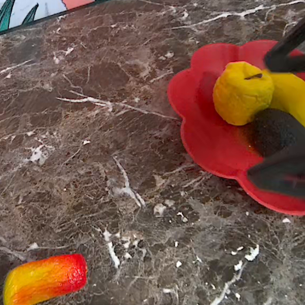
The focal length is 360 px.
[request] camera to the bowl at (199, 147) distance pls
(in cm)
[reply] 44.5 cm.
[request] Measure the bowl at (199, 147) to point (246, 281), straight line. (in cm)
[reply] 14.1 cm.
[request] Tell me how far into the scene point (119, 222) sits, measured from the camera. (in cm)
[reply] 40.3 cm.
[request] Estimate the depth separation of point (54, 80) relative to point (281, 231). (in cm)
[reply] 9.0 cm.
